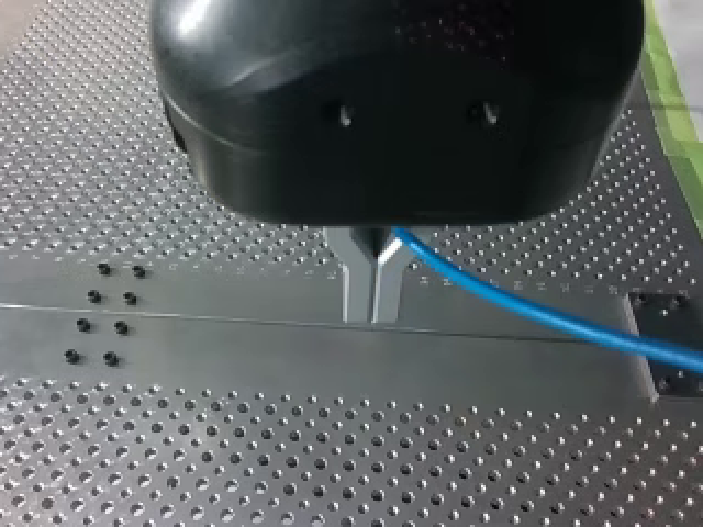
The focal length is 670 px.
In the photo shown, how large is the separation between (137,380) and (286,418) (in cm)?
11.8

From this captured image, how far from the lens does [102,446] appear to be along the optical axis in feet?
1.511

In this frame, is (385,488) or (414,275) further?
(414,275)

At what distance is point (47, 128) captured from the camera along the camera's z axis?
69.2 cm

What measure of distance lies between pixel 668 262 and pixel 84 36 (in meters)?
0.694

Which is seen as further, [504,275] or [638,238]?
[638,238]

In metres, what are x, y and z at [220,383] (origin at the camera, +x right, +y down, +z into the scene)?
(-0.099, 0.091, 0.500)

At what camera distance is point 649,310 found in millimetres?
562

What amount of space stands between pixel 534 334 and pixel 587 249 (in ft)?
0.376

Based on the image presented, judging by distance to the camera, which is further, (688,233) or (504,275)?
(688,233)

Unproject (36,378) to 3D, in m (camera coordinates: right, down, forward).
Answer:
(-0.239, 0.087, 0.494)

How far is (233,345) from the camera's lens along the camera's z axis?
0.523 metres

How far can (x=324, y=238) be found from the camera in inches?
23.85

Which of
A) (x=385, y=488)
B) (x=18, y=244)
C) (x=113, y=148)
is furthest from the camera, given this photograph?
(x=113, y=148)

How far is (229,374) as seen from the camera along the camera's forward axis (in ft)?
1.657

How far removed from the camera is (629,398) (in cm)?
51.1

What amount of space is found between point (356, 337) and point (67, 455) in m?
0.231

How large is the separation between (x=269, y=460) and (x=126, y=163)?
0.352 meters

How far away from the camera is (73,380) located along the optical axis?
49.4 centimetres

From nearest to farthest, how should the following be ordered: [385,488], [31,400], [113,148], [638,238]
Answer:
[385,488]
[31,400]
[638,238]
[113,148]

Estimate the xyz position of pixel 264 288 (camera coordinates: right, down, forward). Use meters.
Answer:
(-0.074, 0.021, 0.563)

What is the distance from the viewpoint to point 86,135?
27.06 inches

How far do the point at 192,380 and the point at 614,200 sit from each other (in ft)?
1.409
